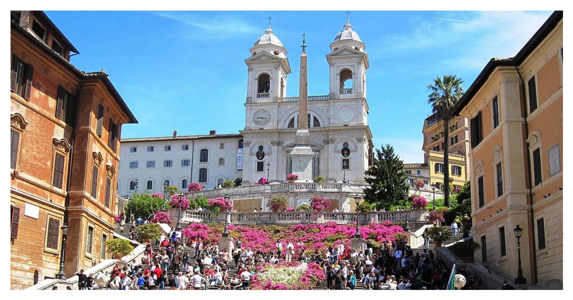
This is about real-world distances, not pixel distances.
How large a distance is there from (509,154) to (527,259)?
4.44 metres

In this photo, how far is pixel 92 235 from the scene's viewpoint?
116 feet

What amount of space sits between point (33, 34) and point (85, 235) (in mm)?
9170

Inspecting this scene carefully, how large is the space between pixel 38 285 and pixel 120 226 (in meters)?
26.0

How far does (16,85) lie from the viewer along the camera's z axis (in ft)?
96.3

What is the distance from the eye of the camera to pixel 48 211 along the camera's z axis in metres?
31.8

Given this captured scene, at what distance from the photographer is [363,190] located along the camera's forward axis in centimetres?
7450

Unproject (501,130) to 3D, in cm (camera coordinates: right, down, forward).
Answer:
(931, -84, 3303)

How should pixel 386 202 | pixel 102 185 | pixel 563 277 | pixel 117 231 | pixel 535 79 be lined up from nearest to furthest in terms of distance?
pixel 563 277 → pixel 535 79 → pixel 102 185 → pixel 117 231 → pixel 386 202

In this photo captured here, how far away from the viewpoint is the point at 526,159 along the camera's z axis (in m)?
31.5

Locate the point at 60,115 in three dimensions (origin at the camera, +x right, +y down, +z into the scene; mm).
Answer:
(-9787, -1488, 33000)

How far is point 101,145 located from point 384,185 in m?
40.5

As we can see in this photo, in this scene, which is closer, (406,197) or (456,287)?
(456,287)

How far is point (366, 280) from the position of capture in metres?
32.6

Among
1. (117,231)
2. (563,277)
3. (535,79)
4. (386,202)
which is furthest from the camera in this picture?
(386,202)

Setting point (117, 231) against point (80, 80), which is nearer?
point (80, 80)

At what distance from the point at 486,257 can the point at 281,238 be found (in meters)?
17.1

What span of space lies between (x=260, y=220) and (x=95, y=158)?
2047cm

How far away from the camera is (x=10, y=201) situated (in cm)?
2866

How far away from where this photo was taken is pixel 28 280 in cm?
2970

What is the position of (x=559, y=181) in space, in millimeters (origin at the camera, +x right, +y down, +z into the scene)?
(9928, 1148, 27719)

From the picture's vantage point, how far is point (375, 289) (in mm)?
30484
